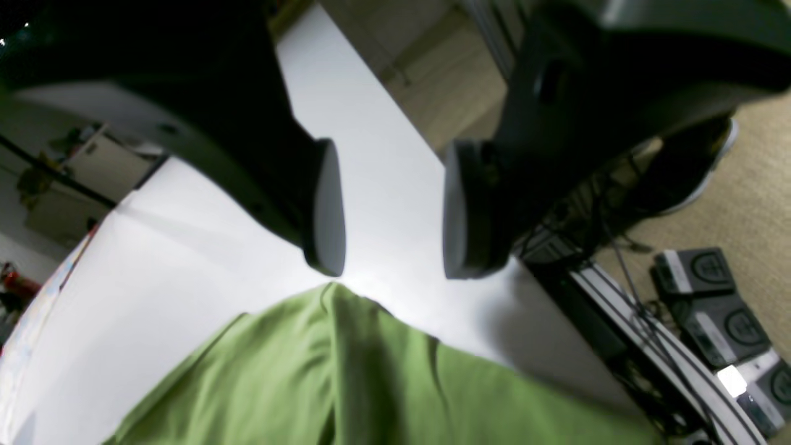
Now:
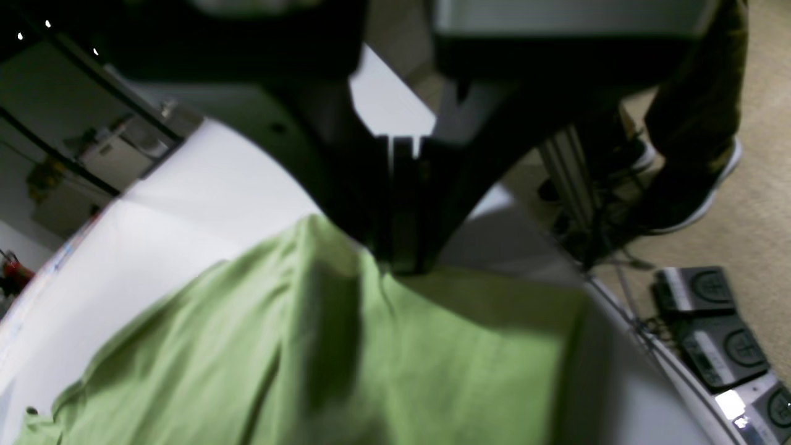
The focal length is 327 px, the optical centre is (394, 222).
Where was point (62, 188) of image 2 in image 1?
[52, 192]
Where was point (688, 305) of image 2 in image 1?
[688, 287]
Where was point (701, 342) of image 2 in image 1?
[702, 322]
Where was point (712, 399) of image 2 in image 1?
[715, 379]
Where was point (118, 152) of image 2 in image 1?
[105, 152]
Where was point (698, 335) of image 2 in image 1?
[699, 316]
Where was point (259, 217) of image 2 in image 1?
[270, 256]
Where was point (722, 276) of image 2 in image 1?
[720, 257]
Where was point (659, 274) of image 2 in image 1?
[658, 257]
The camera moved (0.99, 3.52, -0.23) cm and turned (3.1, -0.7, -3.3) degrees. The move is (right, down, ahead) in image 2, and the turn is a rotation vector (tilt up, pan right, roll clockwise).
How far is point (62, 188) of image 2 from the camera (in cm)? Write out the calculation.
Match in image 1: (52, 192)
Lens distortion: small
Without the rotation = (52, 192) rotated by (-3.1, 0.7, 3.3) degrees = (64, 191)
Parallax in y = 191 − 188 = 3 px, too small to triangulate
Depth by eye ≈ 306.7 cm
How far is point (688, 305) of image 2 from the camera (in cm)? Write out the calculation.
Match in image 1: (688, 287)
Lens distortion: small
Without the rotation = (688, 287) rotated by (-3.1, 0.7, 3.3) degrees = (695, 324)
Parallax in y = 324 − 305 = 19 px
Pixels from centre = 324 − 222 = 102 px
Depth = (focal length × move down − pixels from centre × move ahead) / parallax = (327 × 3.52 − 102 × (-0.23)) / 19 = (1151.04 − (-23.46)) / 19 = 1174.5 / 19 = 61.8 cm
